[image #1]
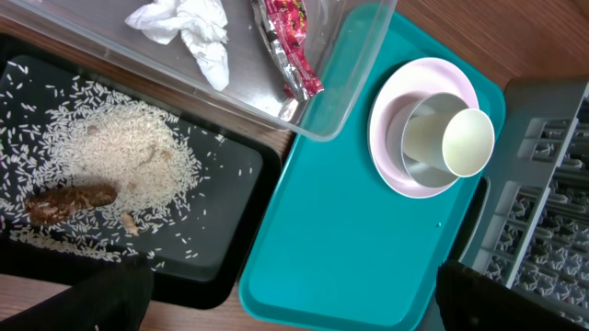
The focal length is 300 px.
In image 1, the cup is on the right.
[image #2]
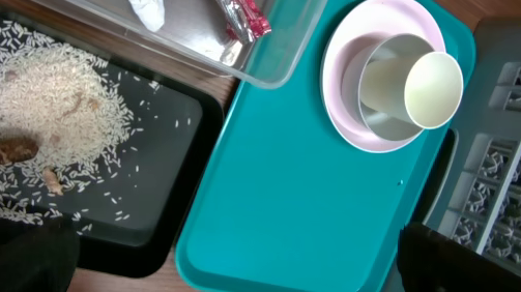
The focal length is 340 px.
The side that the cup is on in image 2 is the right.
